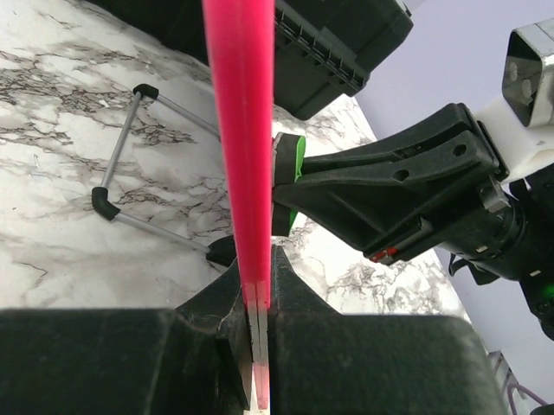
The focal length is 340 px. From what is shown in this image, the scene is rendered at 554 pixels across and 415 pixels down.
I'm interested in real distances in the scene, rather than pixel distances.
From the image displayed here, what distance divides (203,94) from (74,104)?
0.520ft

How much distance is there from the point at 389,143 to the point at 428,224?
0.182ft

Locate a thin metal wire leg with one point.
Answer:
(120,142)

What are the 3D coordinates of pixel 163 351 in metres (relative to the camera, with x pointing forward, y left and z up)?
(0.037, 0.013, -0.015)

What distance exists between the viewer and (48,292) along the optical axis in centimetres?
19.5

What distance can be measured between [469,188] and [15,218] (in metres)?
0.268

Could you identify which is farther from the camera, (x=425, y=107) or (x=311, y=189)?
(x=425, y=107)

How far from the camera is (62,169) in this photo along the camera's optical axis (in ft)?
0.777

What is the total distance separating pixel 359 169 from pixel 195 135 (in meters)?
0.208

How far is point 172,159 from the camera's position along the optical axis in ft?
1.036

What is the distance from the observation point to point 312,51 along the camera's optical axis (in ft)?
1.304

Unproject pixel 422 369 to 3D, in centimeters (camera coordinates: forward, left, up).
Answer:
(3.2, -1.4, -1.5)

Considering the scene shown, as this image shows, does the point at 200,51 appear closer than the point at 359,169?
No

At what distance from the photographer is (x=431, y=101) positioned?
0.749m

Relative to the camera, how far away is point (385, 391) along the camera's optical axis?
31 mm

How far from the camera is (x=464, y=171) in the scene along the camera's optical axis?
0.183 metres

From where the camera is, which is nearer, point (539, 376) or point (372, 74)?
point (539, 376)

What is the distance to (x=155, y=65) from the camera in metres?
0.364
